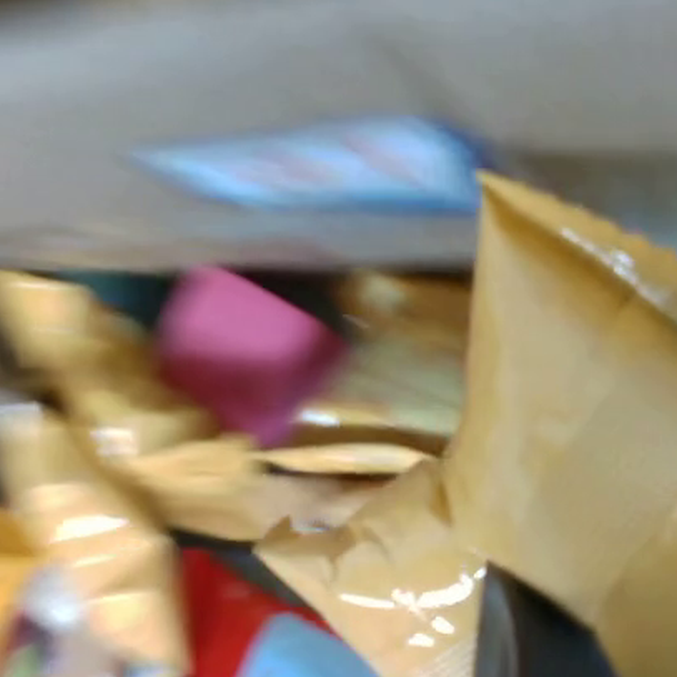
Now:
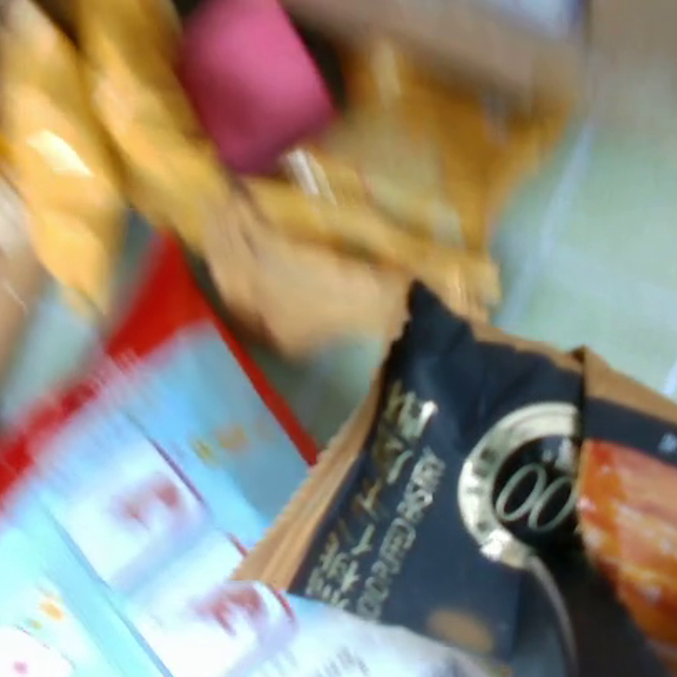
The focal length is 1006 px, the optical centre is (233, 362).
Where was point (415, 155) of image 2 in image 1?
[435, 364]
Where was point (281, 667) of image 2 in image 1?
out of view
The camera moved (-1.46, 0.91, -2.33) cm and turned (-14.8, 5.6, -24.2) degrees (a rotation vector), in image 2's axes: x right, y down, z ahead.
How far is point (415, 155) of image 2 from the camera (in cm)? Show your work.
In image 1: (435, 364)
Lens distortion: small
Without the rotation = (435, 364) rotated by (14.8, -5.6, 24.2) degrees = (376, 172)
Shift in x = 376 − 415 = -39 px
Pixels from centre = 376 − 233 = 143 px
Depth = (focal length × move right − pixels from centre × move ahead) / shift = (1006 × (-1.46) − 143 × (-2.33)) / (-39) = (-1468.76 − (-333.19)) / (-39) = -1135.57 / (-39) = 29.1 cm
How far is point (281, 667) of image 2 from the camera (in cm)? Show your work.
In image 1: out of view, so can't triangulate
Estimated depth ≈ 27.1 cm
